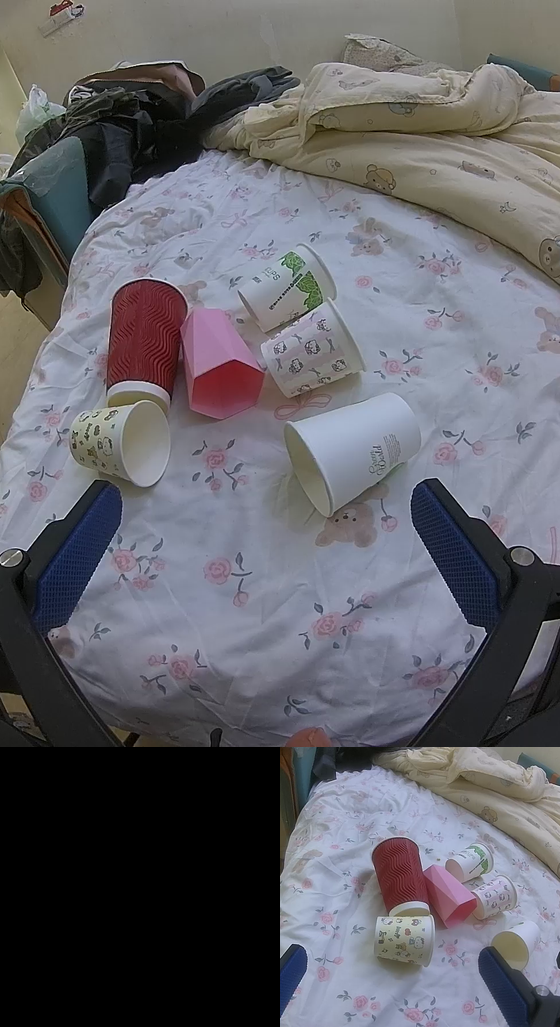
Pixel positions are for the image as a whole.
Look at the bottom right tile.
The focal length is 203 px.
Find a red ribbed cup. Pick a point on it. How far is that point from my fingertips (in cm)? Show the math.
Where the fingertips would meet: at (392, 941), depth ~ 13.1 cm
Red ribbed cup: at (401, 876), depth ~ 28.8 cm
Forward = object depth - fingertip depth = 28.8 - 13.1 = 15.7 cm
Right of the fingertips ~ 1.3 cm
Down from the fingertips ~ -5.4 cm
Distance = sqrt(forward**2 + right**2 + down**2) = sqrt(15.7**2 + 1.3**2 + (-5.4)**2) = 16.7 cm
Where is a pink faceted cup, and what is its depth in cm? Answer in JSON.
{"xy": [448, 895], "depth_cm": 29.1}
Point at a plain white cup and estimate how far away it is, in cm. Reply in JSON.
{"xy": [517, 941], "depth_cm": 24.2}
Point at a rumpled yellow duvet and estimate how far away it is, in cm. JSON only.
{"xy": [539, 803], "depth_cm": 61.7}
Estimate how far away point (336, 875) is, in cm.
33.4
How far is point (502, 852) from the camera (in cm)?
46.6
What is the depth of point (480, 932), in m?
0.32
